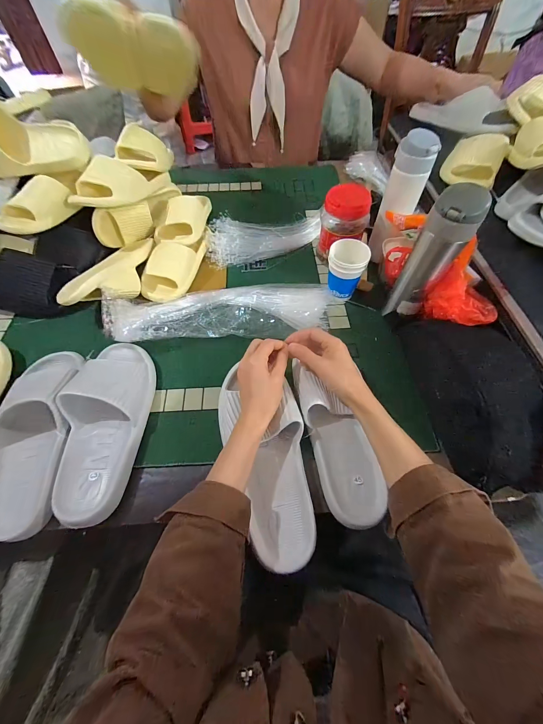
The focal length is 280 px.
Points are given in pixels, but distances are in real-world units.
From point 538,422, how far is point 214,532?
440 millimetres

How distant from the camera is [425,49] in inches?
48.70

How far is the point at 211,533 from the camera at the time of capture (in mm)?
280

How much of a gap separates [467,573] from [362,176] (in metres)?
0.94

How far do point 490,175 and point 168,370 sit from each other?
754mm

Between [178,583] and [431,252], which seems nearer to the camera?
[178,583]

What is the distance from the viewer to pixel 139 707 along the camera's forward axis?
7.54 inches

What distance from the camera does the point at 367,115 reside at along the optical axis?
1099 millimetres

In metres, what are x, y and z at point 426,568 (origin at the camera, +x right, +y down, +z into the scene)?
(0.155, 0.205, 0.274)

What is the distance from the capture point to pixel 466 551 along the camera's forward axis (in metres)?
0.25

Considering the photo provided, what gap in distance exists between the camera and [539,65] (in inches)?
30.43

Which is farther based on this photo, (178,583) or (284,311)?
(284,311)

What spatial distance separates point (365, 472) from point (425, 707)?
0.20 m

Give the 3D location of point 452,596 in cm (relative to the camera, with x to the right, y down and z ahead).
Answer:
(16.2, 20.9, 24.6)

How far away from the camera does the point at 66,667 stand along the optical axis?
1.262 ft

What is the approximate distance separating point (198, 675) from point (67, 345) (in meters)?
0.62

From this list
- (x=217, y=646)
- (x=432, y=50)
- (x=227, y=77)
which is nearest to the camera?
(x=217, y=646)

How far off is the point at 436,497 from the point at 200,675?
10.14 inches

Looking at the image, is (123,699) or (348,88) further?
(348,88)

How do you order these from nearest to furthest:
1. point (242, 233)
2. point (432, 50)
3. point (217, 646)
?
1. point (217, 646)
2. point (242, 233)
3. point (432, 50)

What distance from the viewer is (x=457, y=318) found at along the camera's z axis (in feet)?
1.40

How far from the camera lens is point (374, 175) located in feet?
2.63

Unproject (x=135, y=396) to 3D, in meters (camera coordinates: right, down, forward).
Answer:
(-0.203, 0.051, 0.412)
